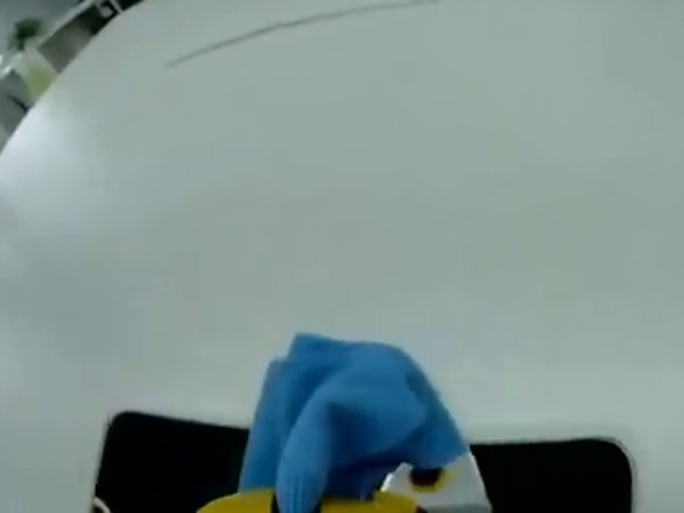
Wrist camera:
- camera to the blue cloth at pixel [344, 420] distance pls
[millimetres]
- About 94 millimetres from the camera.
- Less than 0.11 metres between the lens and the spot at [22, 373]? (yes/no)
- No.
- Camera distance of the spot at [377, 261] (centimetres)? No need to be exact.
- That's 17 centimetres.
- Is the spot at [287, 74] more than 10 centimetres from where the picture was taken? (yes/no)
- Yes.
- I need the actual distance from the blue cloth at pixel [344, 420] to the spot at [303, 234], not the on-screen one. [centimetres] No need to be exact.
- My estimate is 11 centimetres.
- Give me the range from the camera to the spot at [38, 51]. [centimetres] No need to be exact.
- Somewhere near 245 centimetres.
